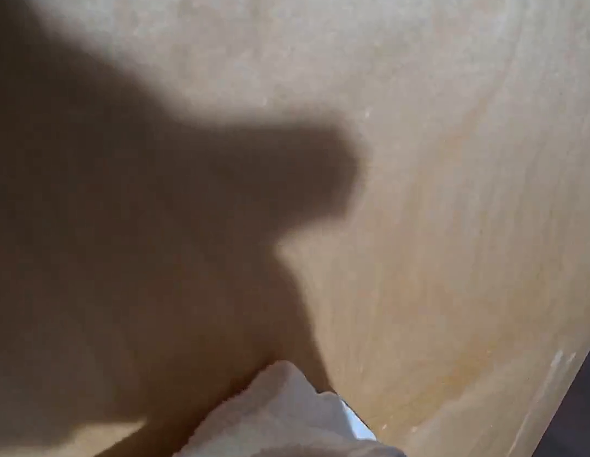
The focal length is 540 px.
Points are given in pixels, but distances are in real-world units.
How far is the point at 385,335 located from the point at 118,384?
0.081 m

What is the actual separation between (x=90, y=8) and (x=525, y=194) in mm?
134

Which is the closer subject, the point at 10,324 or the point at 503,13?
the point at 10,324

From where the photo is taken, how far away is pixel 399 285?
0.497 ft

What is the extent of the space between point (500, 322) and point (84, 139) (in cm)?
17.0

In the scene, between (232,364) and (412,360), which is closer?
(232,364)

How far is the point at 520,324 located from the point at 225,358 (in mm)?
144

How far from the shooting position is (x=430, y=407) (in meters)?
0.208

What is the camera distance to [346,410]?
0.156 m

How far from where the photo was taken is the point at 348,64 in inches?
4.18

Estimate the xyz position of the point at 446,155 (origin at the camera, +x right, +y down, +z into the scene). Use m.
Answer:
(0.037, -0.019, 0.134)

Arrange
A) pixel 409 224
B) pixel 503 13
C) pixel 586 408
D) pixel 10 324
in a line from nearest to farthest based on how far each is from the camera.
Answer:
1. pixel 10 324
2. pixel 503 13
3. pixel 409 224
4. pixel 586 408

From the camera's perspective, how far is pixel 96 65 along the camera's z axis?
8.3cm

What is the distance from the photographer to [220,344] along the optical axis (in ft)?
0.408

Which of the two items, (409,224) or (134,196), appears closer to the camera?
(134,196)

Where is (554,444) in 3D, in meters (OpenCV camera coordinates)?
(0.528, 0.430, 0.969)

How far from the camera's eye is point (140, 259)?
0.103m

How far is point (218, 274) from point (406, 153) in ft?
0.170

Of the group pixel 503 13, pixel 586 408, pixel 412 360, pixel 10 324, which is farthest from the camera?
pixel 586 408

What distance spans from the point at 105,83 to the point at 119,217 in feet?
0.075

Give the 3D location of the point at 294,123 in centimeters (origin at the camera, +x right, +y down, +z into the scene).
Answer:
(0.0, -2.0, 10.6)

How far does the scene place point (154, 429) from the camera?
0.414 ft

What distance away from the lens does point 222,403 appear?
0.132 metres
